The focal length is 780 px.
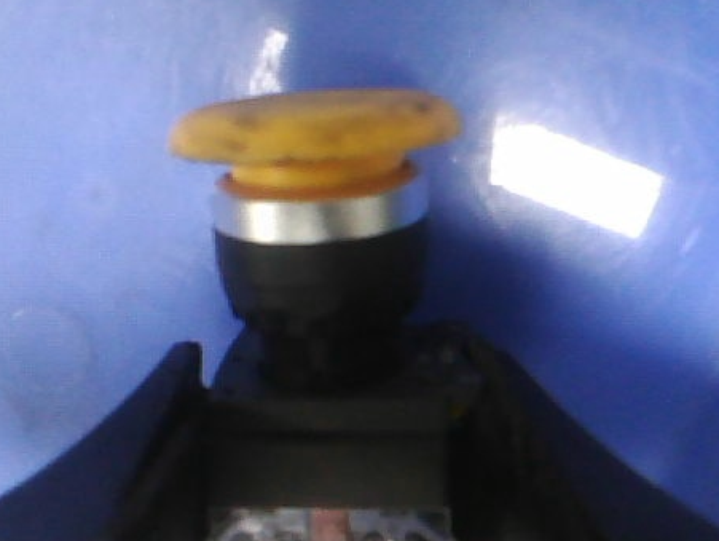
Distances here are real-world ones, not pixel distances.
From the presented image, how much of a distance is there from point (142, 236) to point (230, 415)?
4.6 centimetres

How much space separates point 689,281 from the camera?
0.13 meters

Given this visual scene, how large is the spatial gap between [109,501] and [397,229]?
4.8cm

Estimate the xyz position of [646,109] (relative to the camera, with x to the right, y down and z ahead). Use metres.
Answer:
(0.046, -0.026, 0.126)

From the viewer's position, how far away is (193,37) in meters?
0.13

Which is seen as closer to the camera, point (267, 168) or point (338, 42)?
point (267, 168)

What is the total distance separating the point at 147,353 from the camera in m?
0.14

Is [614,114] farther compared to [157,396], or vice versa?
[614,114]

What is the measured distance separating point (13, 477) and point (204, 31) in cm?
9.3

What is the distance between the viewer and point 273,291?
103mm

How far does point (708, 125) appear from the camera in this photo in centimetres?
12.5

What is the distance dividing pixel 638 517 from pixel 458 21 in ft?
0.26

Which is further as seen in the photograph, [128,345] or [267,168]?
[128,345]

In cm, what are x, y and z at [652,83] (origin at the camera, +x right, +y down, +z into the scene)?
(4.7, -3.0, 12.5)

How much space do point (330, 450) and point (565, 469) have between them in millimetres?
32

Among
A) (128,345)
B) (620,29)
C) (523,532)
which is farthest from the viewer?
(128,345)

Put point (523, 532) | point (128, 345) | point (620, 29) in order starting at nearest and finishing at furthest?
point (523, 532), point (620, 29), point (128, 345)

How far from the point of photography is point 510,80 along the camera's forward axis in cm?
12.6

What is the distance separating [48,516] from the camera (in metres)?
0.08

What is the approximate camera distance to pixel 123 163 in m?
0.14

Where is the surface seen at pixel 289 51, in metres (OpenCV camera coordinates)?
(-0.012, -0.036, 0.128)

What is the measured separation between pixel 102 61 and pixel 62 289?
4.2cm

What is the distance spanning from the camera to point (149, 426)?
96mm
